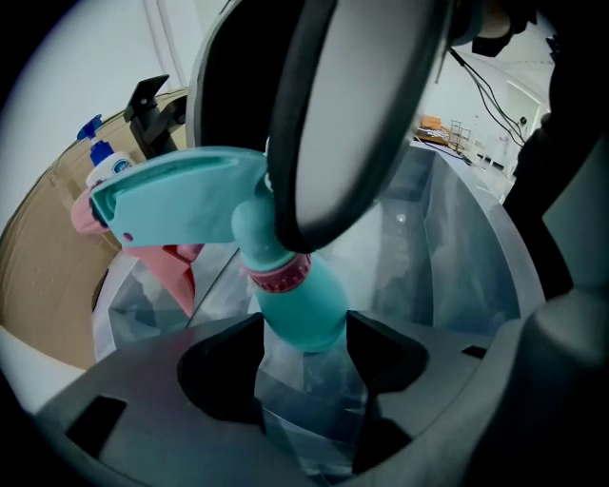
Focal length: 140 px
### Range to the point at column 181, row 310 in centimetres?
18.4 centimetres.

### Under 55 centimetres from the camera, the point at column 401, row 204?
Yes.

### Please report the distance between the lens and the point at column 384, row 225. Use centimetres.
Depth: 25.5 centimetres.

